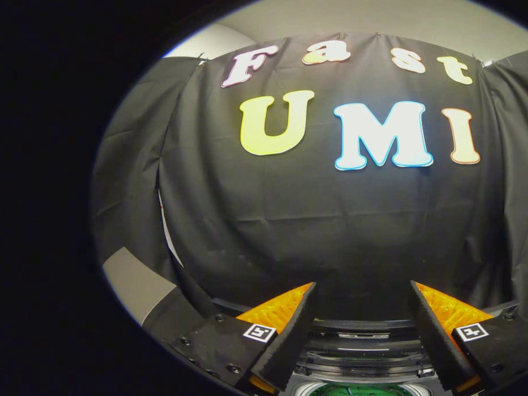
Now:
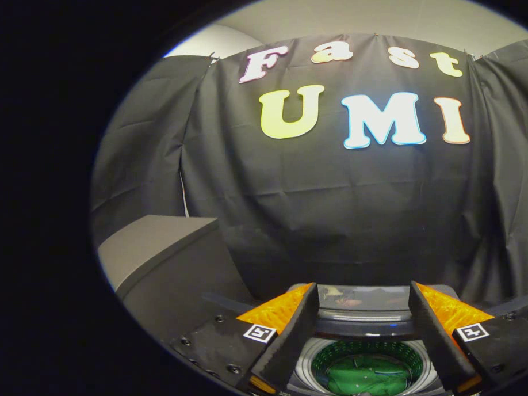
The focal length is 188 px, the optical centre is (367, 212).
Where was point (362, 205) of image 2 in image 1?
[356, 236]
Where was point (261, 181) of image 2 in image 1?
[241, 205]
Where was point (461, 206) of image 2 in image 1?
[466, 235]
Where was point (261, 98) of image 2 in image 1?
[242, 106]
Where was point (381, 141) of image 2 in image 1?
[379, 161]
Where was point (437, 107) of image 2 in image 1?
[446, 120]
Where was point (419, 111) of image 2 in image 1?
[425, 125]
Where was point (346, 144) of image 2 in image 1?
[338, 165]
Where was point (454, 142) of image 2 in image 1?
[462, 162]
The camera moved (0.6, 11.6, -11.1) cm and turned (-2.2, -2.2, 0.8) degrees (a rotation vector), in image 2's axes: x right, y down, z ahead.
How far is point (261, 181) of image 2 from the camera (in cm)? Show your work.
Match in image 1: (241, 205)
Lens distortion: too large to triangulate
Estimated depth ≈ 76.9 cm
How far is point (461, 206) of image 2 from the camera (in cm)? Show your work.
Match in image 1: (466, 235)
Lens distortion: too large to triangulate
Estimated depth ≈ 87.6 cm
